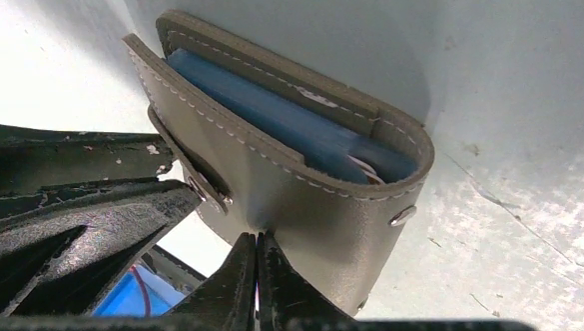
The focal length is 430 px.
Can you tell how far the blue insert located at (x=282, y=118) is from the camera? I need it in centimeters.
9.1cm

Can you tell how far the surface at (x=527, y=89) is from the camera? I need it in centimeters.
6.8cm

Can you tell how far the surface at (x=53, y=283) is from the camera? I need it in centimeters.
12.4cm

Can you tell how far the surface at (x=75, y=299) is from the camera? I need it in centimeters.
13.1cm

Can you tell how far the surface at (x=174, y=112) is from the camera? I need it in centimeters.
10.6cm

Can you tell how far the surface at (x=216, y=132) is from the camera? I need it in centimeters.
9.4cm

How far does the blue insert located at (x=282, y=118) sit from the surface at (x=527, y=89)? I need it in centimeters.
4.4cm

